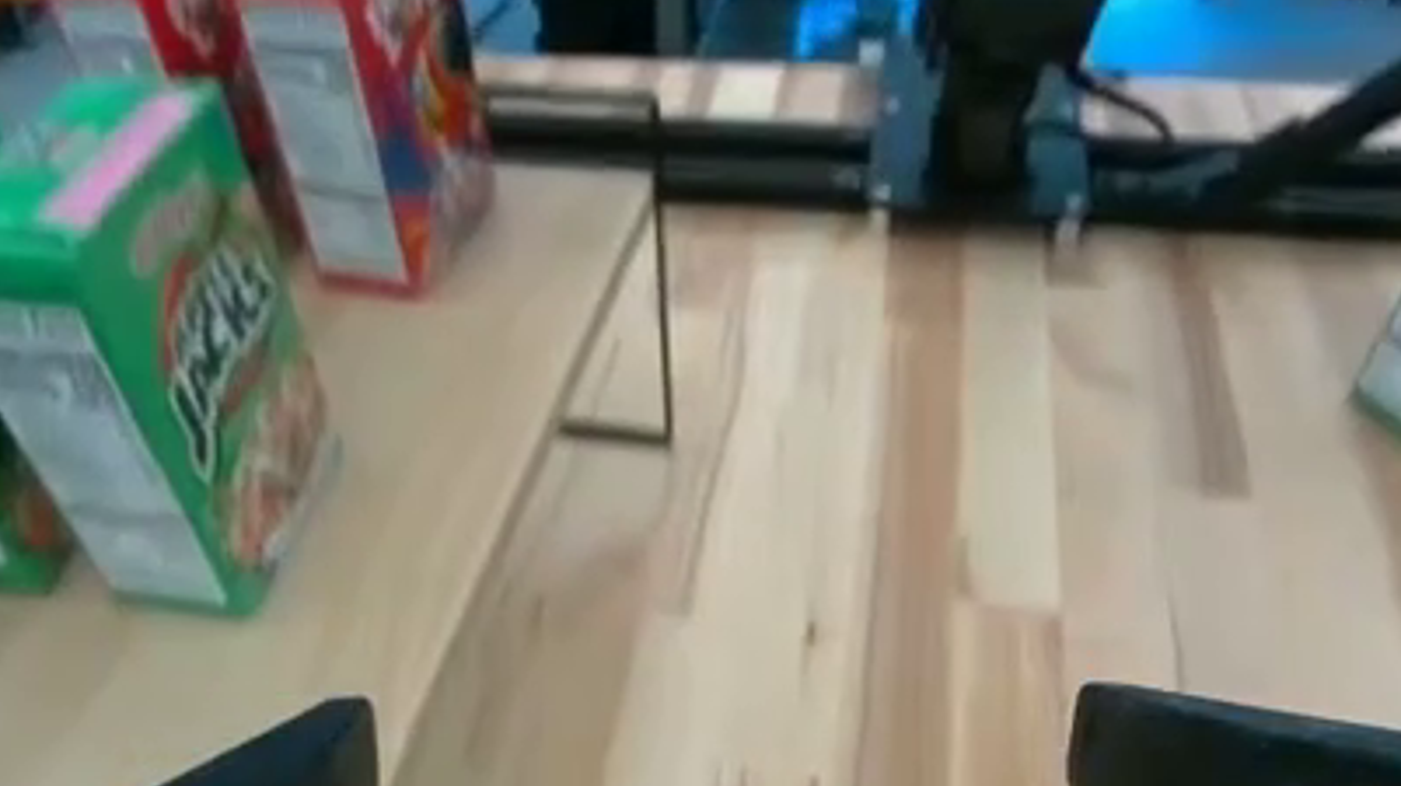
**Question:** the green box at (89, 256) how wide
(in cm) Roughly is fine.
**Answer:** 8

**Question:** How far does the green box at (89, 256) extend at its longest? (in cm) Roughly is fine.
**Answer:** 12

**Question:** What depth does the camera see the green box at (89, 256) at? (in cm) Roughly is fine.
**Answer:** 23

